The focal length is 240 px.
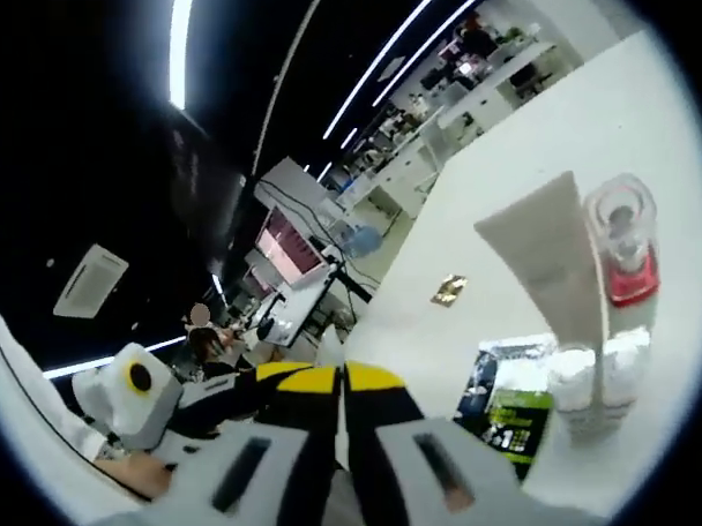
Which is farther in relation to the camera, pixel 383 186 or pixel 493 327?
pixel 383 186

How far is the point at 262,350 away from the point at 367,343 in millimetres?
1473

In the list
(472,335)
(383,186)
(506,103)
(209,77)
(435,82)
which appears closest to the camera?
(472,335)

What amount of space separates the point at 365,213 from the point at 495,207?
340.1 cm

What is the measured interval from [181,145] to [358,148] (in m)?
5.240

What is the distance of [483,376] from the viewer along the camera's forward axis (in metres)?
0.223

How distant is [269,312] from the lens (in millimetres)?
1378

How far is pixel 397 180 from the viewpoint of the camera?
2707 mm

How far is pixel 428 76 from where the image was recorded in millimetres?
3615

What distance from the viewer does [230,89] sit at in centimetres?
198.7

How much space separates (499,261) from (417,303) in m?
0.184

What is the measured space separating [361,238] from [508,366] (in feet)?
11.570

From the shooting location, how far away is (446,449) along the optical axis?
0.148 ft

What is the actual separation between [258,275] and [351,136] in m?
4.787

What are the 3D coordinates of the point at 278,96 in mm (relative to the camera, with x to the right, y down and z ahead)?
(-978, -2306, 2661)

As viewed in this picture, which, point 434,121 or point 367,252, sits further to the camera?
point 367,252

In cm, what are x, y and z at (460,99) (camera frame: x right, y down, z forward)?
(170.8, -248.1, 281.4)

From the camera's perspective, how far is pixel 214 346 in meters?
1.389

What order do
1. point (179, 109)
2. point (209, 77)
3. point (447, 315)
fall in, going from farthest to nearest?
point (209, 77), point (179, 109), point (447, 315)

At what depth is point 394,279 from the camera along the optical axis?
633mm

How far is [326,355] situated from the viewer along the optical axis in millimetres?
136

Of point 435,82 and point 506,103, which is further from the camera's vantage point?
point 435,82

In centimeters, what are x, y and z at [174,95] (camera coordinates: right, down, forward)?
(-133.3, -127.9, 113.2)
